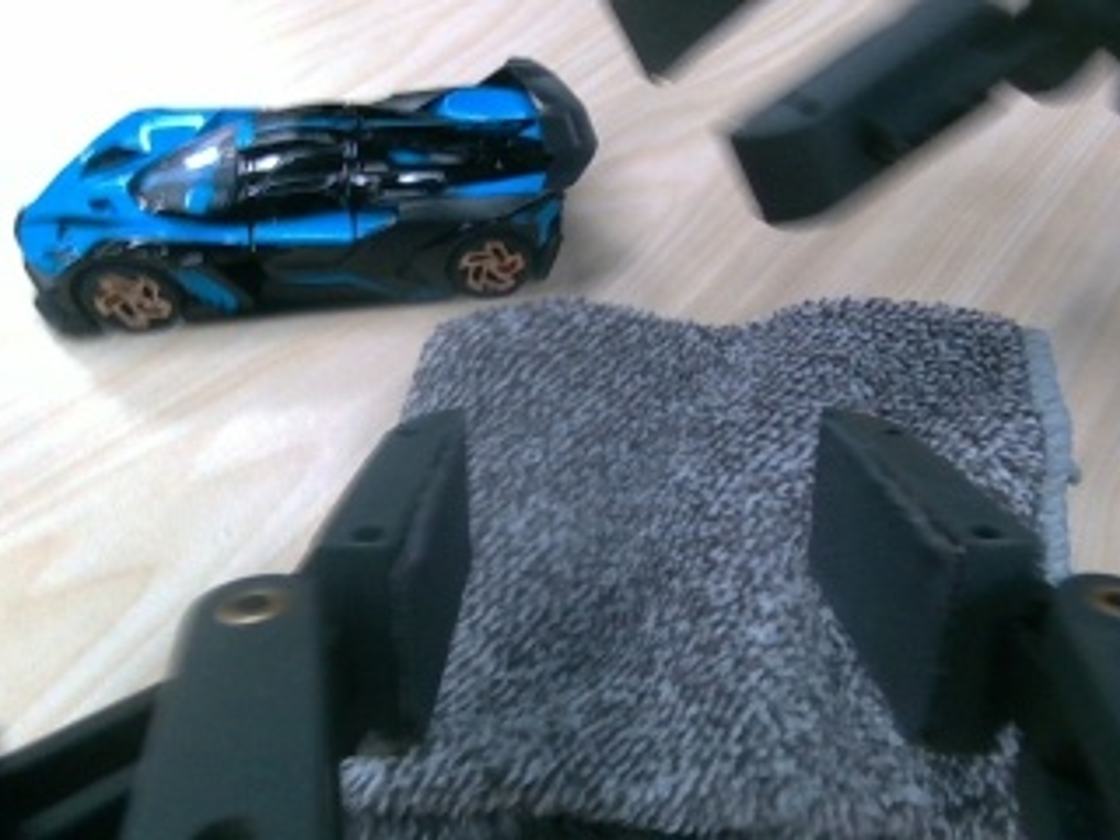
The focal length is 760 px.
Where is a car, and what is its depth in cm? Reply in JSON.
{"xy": [229, 211], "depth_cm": 18.7}
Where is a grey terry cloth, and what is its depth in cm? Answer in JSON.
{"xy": [659, 705], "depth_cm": 10.3}
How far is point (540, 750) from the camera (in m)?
0.097
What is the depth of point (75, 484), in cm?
16.6
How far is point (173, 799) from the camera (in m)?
0.046
